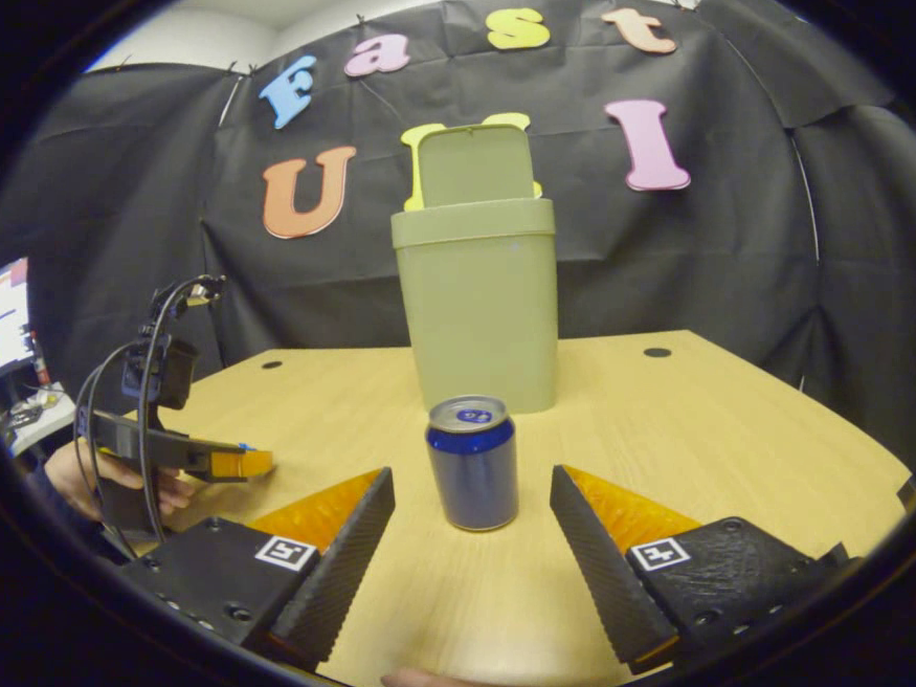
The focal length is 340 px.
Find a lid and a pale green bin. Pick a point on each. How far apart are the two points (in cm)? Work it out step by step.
Lid: at (517, 215), depth ~ 36.1 cm
Pale green bin: at (475, 249), depth ~ 37.6 cm
Gap across the image ~ 6.5 cm
Depth gap = 37.6 - 36.1 = 1.5 cm
Total distance = sqrt(gap across the image**2 + depth gap**2) = sqrt(6.5**2 + 1.5**2) = 6.7 cm
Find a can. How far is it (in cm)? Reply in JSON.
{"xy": [470, 429], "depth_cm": 19.0}
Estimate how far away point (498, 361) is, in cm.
42.0
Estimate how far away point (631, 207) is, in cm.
67.9
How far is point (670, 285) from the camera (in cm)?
70.8
